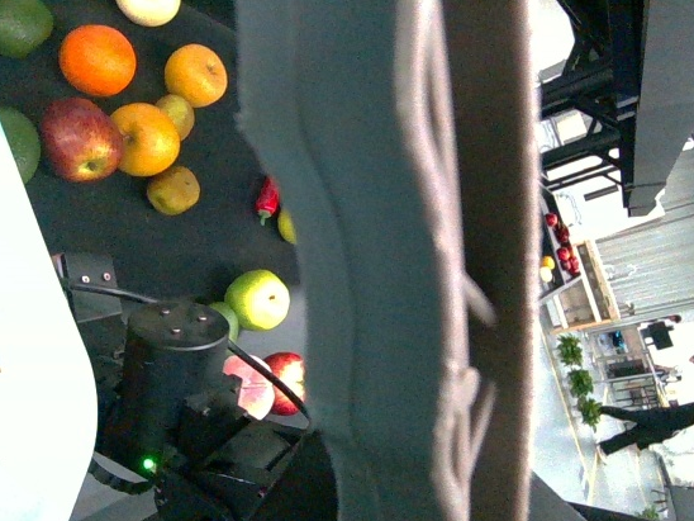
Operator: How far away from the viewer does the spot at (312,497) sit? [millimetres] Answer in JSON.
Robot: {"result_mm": 72}
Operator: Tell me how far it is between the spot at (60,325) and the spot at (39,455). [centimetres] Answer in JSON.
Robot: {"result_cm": 6.4}
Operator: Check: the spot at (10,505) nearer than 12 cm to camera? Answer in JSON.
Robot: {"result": false}
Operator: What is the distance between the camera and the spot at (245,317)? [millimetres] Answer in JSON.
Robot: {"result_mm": 615}
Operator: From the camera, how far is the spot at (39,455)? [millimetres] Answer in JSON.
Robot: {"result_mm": 225}
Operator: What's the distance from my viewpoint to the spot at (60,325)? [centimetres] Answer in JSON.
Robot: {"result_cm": 21.2}
